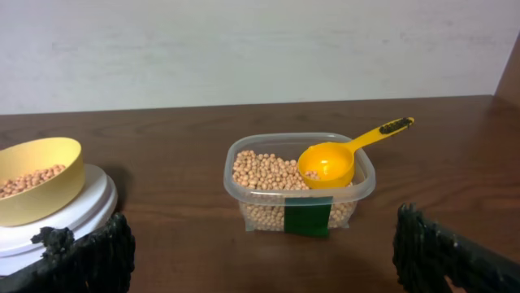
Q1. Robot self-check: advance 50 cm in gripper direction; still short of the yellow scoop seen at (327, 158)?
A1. No.

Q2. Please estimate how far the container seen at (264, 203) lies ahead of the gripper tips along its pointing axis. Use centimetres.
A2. 13.3 cm in the pointing direction.

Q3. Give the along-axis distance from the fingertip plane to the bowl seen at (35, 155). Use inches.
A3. Close to 8.7 in.

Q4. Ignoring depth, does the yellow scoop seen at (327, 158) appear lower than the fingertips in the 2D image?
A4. No.

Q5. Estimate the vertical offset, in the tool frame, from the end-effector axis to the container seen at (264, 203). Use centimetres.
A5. The up/down offset of the container seen at (264, 203) from the tool axis, in gripper coordinates, is 8.3 cm down.

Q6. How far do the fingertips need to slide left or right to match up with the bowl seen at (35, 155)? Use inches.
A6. Best guess: 11.2 in to the left.

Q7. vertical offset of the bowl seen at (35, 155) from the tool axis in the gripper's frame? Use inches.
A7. The up/down move of the end effector in its own frame that lines it up with the bowl seen at (35, 155) is 3.0 in down.

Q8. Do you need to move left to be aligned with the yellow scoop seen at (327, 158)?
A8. No.

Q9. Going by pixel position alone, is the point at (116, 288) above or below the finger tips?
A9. The point at (116, 288) appears below the finger tips in the frame.

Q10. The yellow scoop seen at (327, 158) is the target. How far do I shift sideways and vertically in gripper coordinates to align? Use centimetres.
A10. The gripper should go 8.4 cm to the right and 7.7 cm down.

